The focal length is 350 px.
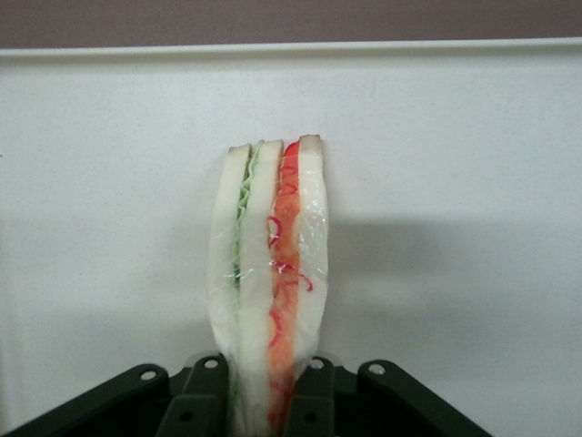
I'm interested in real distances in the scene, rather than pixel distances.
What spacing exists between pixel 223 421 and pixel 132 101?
167mm

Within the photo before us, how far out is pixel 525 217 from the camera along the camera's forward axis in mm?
197

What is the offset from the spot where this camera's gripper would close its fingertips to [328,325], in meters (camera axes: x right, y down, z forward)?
(0.033, 0.008, 0.045)

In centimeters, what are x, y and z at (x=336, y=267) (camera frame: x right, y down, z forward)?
(2.5, 2.5, 20.3)

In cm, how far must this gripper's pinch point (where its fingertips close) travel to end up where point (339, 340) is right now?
6.3

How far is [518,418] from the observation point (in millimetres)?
216

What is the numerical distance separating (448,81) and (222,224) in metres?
0.141

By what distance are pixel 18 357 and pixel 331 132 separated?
0.231m

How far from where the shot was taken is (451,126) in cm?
19.0

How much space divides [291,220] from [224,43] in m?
0.108

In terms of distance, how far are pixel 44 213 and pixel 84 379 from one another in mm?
104

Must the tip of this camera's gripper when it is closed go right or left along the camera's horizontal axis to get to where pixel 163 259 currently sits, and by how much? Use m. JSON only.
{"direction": "left", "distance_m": 0.063}

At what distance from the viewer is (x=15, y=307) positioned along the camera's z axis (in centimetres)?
21.0

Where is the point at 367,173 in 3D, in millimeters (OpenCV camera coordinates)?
(41, -28, 195)

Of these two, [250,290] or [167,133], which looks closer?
[250,290]

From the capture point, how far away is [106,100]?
0.191 m

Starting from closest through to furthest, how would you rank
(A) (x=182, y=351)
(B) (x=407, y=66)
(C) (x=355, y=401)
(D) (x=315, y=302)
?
(C) (x=355, y=401) → (D) (x=315, y=302) → (B) (x=407, y=66) → (A) (x=182, y=351)

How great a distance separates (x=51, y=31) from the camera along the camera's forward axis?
0.187 meters

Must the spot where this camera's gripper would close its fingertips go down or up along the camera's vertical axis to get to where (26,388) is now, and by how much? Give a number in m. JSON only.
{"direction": "down", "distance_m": 0.050}

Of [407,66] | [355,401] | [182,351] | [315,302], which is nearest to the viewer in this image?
[355,401]

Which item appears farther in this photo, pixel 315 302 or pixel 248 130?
pixel 248 130

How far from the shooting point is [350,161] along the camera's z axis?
0.194m

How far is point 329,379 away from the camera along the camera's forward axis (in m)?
0.109

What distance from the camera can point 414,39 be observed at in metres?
0.184

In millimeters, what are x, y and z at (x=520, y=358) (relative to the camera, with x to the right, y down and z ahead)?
(136, 81, 210)

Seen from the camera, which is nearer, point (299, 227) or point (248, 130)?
point (299, 227)

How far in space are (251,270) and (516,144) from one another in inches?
6.30
